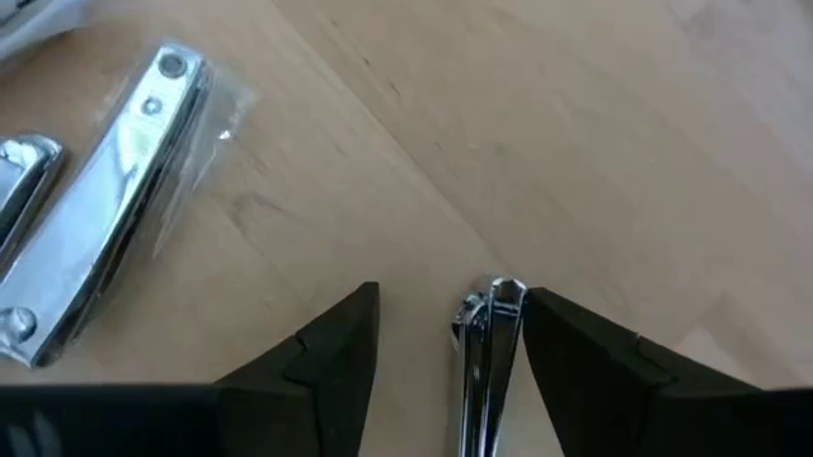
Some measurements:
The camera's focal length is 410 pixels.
For alignment with the small nail clipper at pixel [489, 349], would you move the gripper left or right?
Answer: right
How much do I need to move up or down, in my own frame, to center the gripper on the small nail clipper at pixel [489, 349] (cm)? Roughly is fine. Number only. Count down as positive.
Answer: +1
